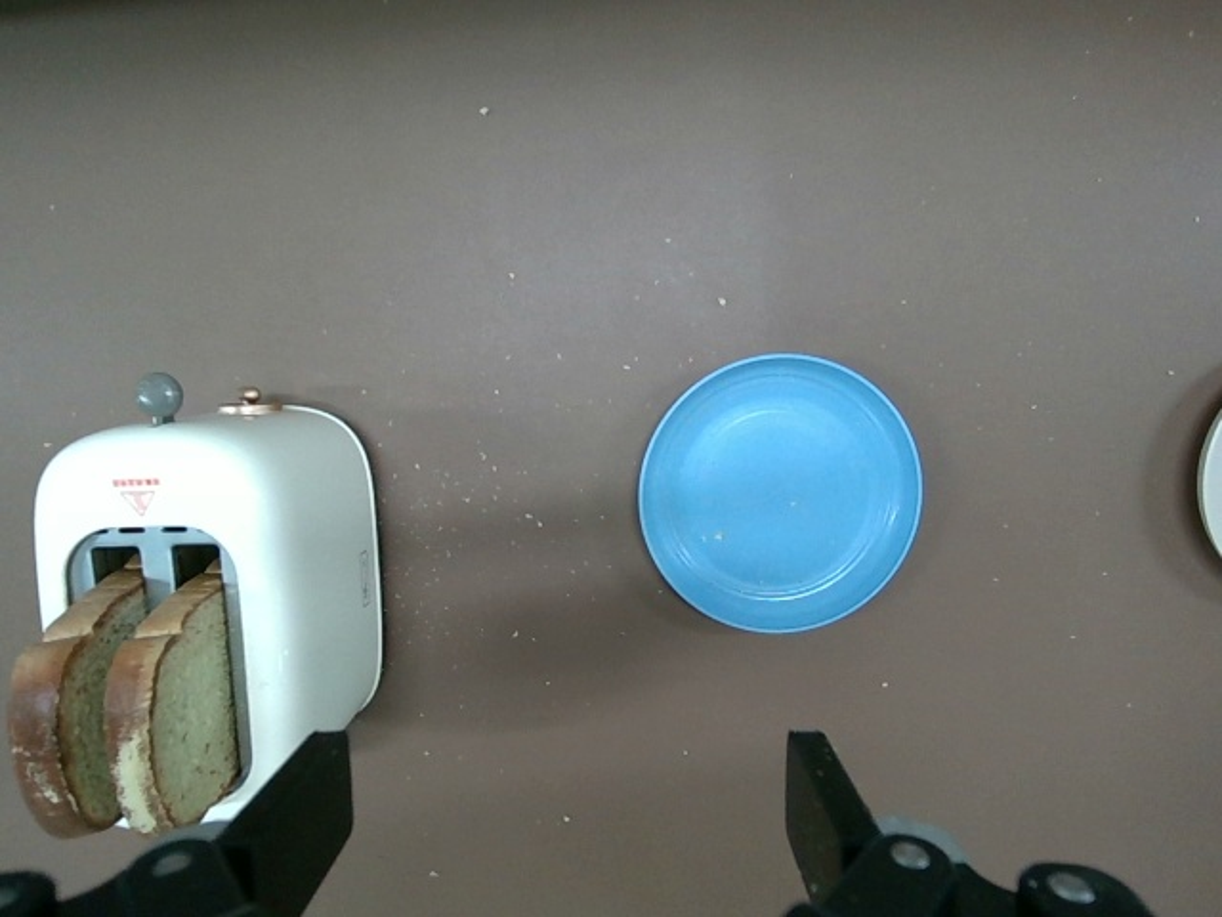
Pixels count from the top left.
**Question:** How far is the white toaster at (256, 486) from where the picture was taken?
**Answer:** 38.0 cm.

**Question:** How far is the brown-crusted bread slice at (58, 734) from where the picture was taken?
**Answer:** That's 31.5 cm.

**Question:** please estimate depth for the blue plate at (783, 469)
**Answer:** I'd say 53.2 cm.

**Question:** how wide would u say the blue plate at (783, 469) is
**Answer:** About 19.8 cm across.

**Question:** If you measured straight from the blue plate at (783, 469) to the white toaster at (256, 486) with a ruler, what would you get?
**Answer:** Roughly 34.1 cm.

